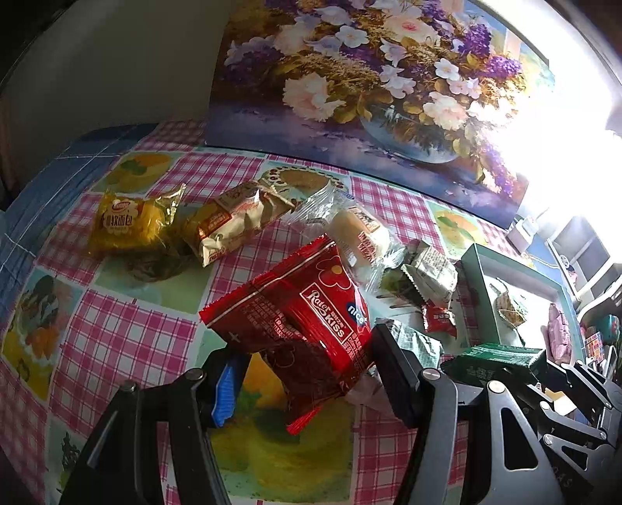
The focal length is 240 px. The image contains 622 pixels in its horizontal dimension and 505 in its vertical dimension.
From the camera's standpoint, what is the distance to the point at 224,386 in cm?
7.7

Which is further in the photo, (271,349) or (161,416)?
(271,349)

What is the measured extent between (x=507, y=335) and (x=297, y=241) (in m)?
0.27

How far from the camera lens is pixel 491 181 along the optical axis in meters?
0.32

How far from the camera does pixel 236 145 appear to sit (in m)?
0.32

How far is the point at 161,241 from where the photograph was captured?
17.1 centimetres

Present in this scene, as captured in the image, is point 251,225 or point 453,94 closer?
point 251,225

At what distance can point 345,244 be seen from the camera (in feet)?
0.63

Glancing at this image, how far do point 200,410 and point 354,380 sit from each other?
68 mm

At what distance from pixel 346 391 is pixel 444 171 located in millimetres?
366

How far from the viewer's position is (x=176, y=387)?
6.7cm

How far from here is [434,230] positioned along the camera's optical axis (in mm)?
290

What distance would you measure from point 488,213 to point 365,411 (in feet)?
1.36

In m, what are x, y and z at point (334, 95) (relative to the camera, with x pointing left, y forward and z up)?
(-0.034, 0.269, 0.237)

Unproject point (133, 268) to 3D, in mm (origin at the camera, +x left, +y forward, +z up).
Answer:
(158, 172, -1)

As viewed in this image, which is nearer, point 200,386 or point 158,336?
point 200,386

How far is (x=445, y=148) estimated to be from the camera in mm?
298

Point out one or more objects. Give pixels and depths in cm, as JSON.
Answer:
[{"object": "glossy red foil snack packet", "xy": [307, 323], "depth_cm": 9.3}, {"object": "checked tablecloth", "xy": [128, 334], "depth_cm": 13.8}]
